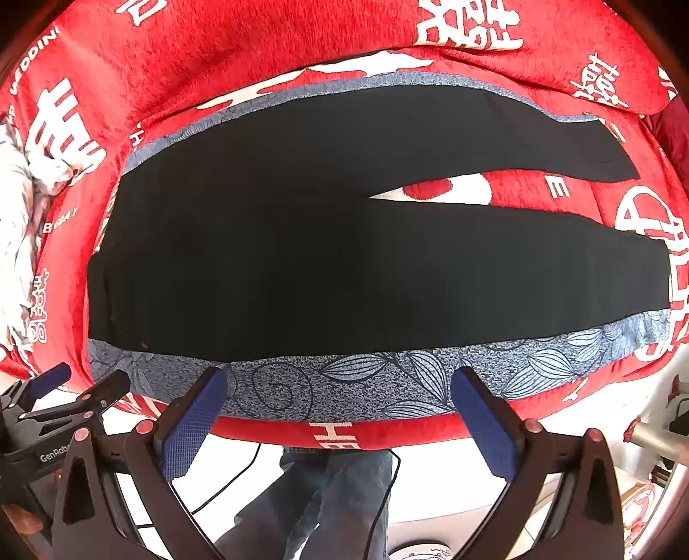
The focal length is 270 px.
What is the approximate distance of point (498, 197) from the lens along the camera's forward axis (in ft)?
0.639

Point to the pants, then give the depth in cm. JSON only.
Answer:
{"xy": [301, 258], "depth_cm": 19.9}

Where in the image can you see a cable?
(237, 476)

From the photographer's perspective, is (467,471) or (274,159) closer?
(274,159)

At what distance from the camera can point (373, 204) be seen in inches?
7.67

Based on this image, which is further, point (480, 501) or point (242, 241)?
point (480, 501)

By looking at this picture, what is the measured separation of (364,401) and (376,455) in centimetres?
41.8

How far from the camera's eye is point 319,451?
21.86 inches

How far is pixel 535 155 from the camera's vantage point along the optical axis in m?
0.195

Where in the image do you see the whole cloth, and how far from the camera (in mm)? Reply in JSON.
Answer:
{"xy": [387, 387], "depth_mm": 187}

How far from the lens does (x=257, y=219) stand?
211 millimetres

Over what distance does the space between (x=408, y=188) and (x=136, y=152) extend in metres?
0.408

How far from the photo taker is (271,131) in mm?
239

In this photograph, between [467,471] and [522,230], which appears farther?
[467,471]

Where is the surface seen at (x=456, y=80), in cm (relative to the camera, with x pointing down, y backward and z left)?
(-26.1, -22.1, -14.5)

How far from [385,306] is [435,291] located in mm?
38

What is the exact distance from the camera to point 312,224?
201 mm

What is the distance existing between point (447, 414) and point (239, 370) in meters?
0.174

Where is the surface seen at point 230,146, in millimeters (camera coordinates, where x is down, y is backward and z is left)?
(-162, -243, 119)

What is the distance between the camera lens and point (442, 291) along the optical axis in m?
0.183
